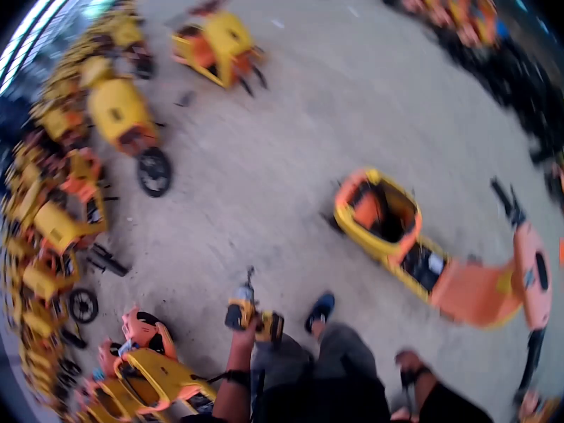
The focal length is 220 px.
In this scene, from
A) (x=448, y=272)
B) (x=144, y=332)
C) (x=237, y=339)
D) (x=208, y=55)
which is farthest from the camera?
(x=208, y=55)

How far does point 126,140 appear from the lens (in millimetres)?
1032

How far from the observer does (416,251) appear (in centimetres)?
98.2

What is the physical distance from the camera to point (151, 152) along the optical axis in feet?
4.041

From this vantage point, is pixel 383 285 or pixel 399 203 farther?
pixel 383 285

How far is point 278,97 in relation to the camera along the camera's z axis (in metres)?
1.357

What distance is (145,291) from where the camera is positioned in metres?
1.288

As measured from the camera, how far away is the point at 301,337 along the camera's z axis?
1064 mm

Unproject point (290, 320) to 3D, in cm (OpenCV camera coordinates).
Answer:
(4.9, 61.6, 111.9)

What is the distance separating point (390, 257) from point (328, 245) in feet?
1.223

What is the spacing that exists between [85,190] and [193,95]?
1292mm

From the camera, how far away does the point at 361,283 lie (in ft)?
3.643

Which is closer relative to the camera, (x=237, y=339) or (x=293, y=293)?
(x=237, y=339)

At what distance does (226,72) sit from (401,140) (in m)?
1.272

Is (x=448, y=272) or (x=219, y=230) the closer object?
(x=448, y=272)

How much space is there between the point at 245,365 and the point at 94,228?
1578 millimetres

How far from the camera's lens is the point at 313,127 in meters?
1.307

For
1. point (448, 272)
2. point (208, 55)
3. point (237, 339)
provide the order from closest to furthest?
point (237, 339) → point (448, 272) → point (208, 55)

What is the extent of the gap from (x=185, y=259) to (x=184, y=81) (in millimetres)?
1496

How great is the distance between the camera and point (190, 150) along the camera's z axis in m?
1.355

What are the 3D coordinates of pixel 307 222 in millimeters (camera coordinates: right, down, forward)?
(147, 66, 1252)

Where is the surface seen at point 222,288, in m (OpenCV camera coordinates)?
(-0.359, 0.464, 1.223)

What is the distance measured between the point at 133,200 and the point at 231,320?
4.903ft
